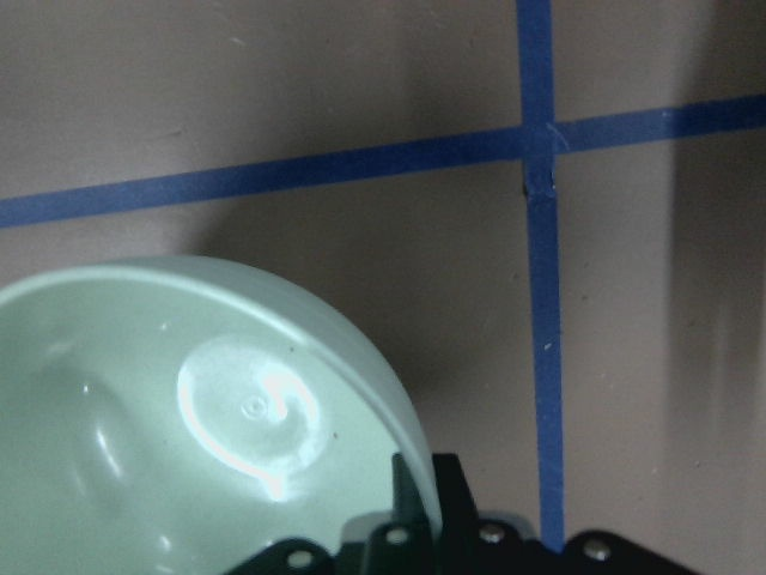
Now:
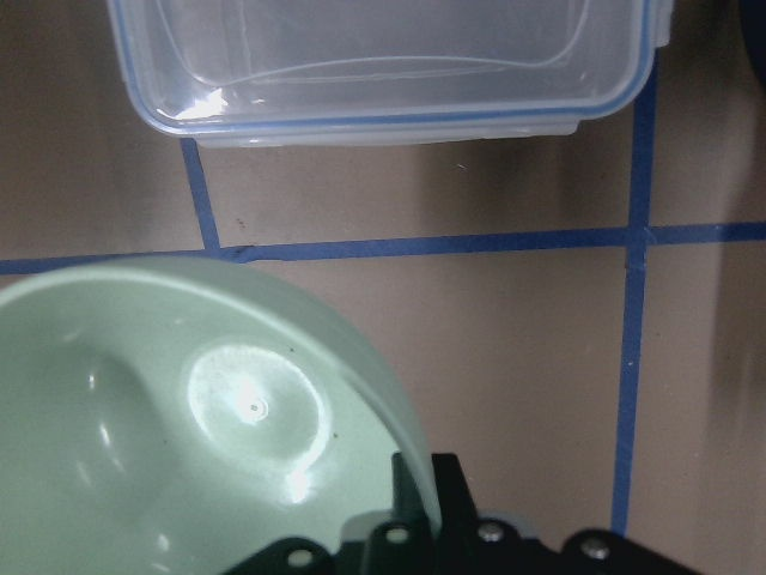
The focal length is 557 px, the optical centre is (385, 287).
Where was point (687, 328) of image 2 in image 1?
[628, 285]
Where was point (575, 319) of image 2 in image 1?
[456, 285]
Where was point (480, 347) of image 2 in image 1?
hidden
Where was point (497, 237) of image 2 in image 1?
[316, 161]
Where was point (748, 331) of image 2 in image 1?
[721, 281]
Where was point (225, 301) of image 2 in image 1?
moved
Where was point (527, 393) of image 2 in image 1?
hidden
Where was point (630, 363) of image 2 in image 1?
[546, 346]
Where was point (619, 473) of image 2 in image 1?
[547, 506]
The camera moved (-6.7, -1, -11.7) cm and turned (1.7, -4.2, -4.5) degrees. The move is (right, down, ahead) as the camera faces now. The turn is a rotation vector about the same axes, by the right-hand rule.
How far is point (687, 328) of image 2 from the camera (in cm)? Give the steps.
Same point in image 1: (628, 285)
Lens distortion: small
Corrected for the turn = (628, 285) rotated by (-1.7, 4.2, 4.5) degrees = (677, 323)
Disparity in x = 677 - 687 = -10 px
Pixels from centre = 677 - 385 = 292 px
Depth = (focal length × move right - pixels from centre × move ahead) / disparity = (557 × (-6.7) - 292 × (-11.7)) / (-10) = (-3731.9 - (-3416.4)) / (-10) = -315.5 / (-10) = 31.6 cm
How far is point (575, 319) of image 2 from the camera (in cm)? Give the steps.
Same point in image 1: (456, 285)
Lens distortion: small
Corrected for the turn = (456, 285) rotated by (-1.7, 4.2, 4.5) degrees = (497, 309)
Disparity in x = 497 - 575 = -78 px
Pixels from centre = 497 - 385 = 112 px
Depth = (focal length × move right - pixels from centre × move ahead) / disparity = (557 × (-6.7) - 112 × (-11.7)) / (-78) = (-3731.9 - (-1310.4)) / (-78) = -2421.5 / (-78) = 31.0 cm
